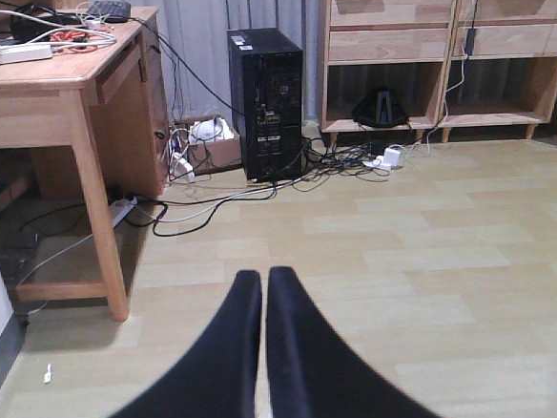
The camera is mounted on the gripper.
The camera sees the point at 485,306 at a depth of 1449 millimetres.
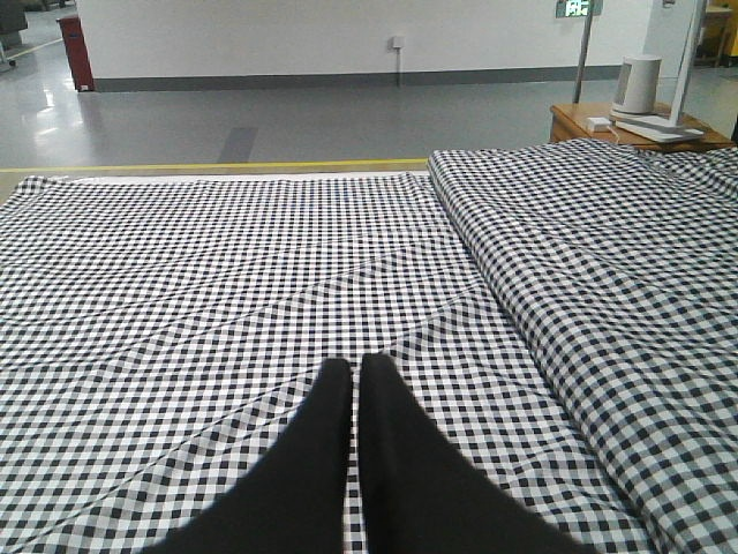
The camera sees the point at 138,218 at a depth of 1262 millimetres.
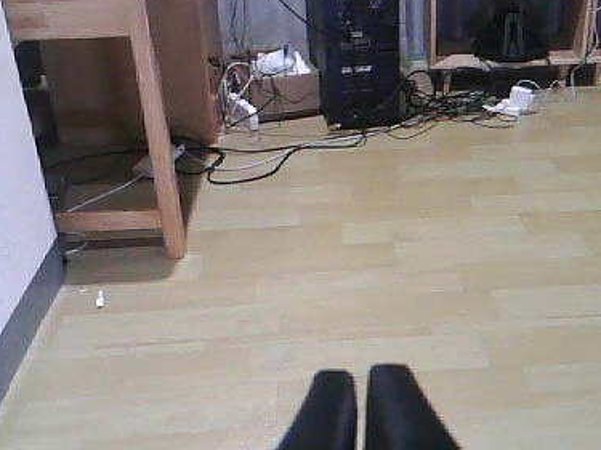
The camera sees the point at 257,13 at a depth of 3241 millimetres.
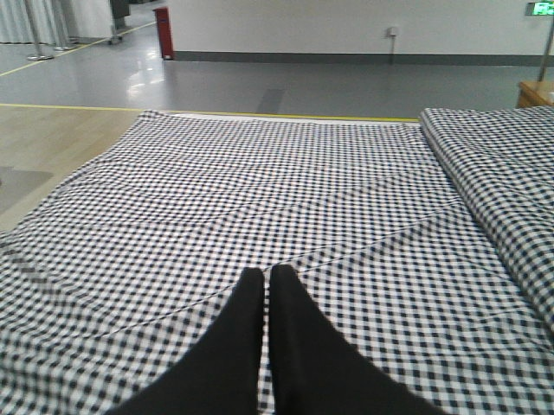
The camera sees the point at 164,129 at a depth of 1510 millimetres.
